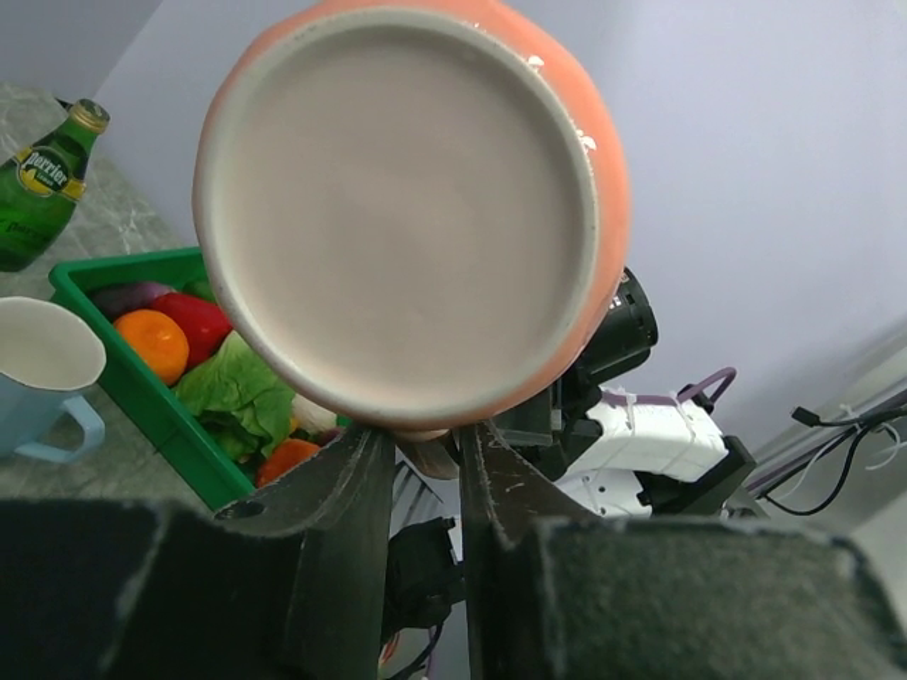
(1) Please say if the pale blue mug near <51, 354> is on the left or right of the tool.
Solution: left
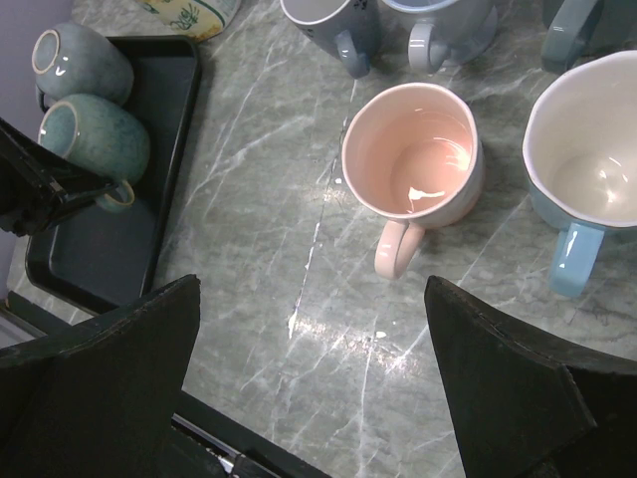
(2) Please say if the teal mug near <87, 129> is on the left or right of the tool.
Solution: left
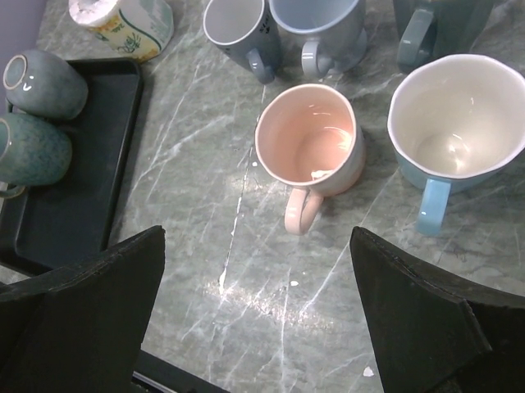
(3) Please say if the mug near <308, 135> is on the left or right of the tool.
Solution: right
